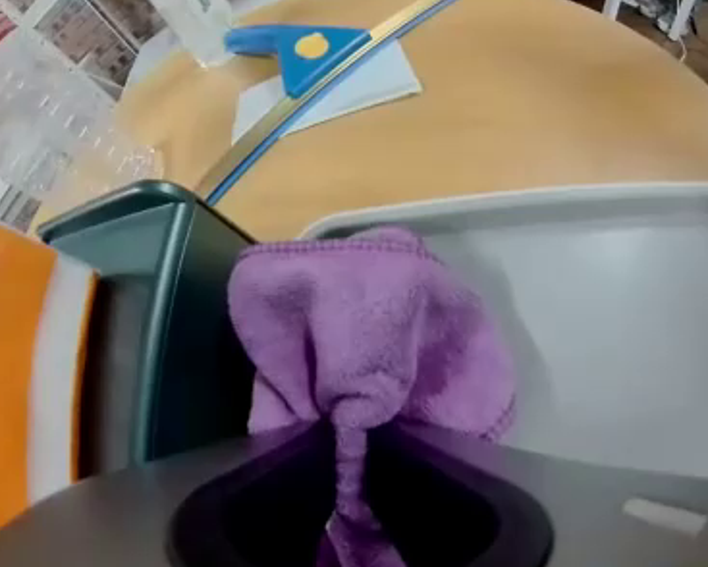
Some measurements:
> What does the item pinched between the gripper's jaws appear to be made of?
It appears to be made of a soft, fuzzy fabric, possibly microfibre.
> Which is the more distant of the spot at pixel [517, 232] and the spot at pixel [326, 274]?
The spot at pixel [517, 232].
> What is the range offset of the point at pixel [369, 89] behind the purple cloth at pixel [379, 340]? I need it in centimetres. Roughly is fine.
Roughly 10 centimeters.
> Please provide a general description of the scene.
A gripper is holding a bunched purple cloth near a grey tray and a dark green container. Beyond them is a light wooden table on which a blue-handled squeegee rests across a pale, flat item. Some clear plastic items are visible towards the upper left.
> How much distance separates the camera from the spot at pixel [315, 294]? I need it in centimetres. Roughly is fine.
Approximately 10 centimeters.
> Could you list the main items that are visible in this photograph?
The main items are a purple cloth, a grey tray, a dark green container, a blue squeegee, clear plastic items and a wooden table.
